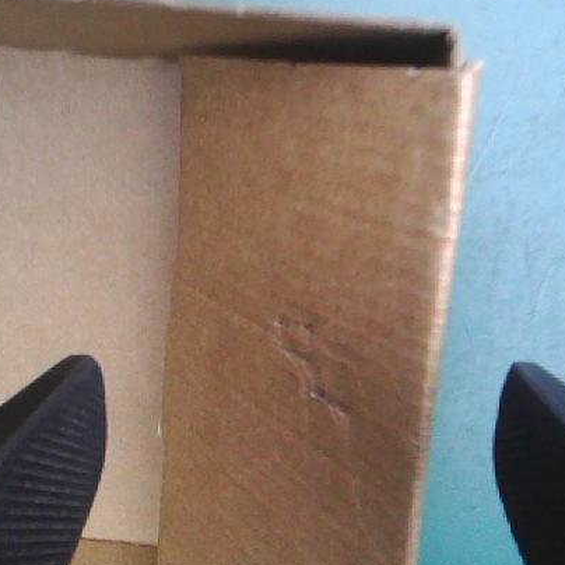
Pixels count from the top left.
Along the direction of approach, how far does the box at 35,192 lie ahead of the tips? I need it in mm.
Around 139mm
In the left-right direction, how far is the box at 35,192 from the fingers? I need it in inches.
3.8in left
